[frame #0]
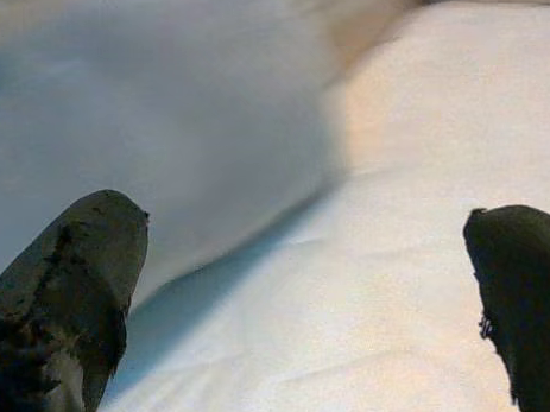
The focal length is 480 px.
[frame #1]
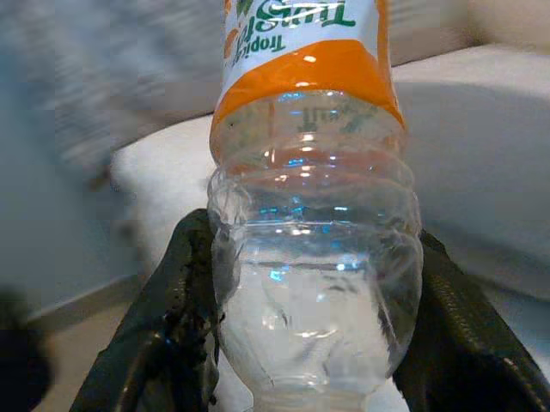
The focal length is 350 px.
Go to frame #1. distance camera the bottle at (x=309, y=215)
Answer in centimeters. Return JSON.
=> {"value_cm": 7.0}
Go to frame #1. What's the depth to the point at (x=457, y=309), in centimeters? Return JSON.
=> {"value_cm": 6.0}
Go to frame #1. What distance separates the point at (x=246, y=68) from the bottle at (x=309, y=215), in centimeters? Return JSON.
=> {"value_cm": 3.8}
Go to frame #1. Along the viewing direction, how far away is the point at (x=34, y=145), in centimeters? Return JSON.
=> {"value_cm": 67.7}
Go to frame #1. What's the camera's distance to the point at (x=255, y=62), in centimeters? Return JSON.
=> {"value_cm": 7.9}
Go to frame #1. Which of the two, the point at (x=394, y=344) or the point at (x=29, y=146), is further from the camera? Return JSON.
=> {"value": "point at (x=29, y=146)"}
